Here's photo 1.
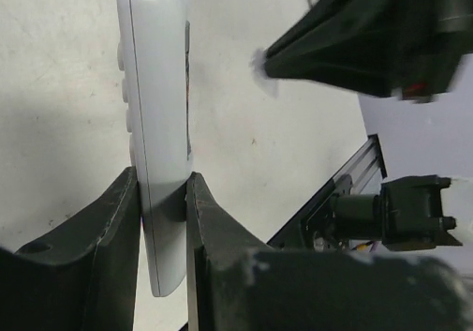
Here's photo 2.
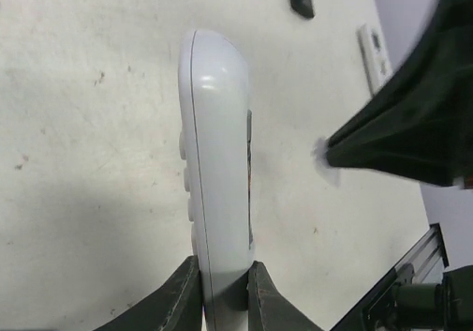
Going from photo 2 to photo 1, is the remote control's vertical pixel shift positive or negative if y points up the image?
positive
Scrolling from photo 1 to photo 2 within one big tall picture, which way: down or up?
up
